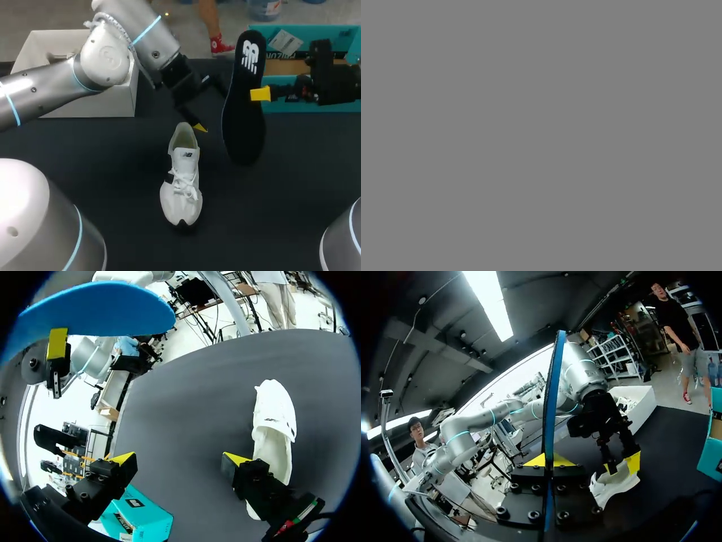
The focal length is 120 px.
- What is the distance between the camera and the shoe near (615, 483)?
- I'd say 0.27 m.
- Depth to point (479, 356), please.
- The depth is 2.98 m.
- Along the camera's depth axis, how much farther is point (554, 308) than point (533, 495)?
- 2.89 m more distance.
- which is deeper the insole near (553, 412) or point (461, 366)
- Point (461, 366) is the farther one.
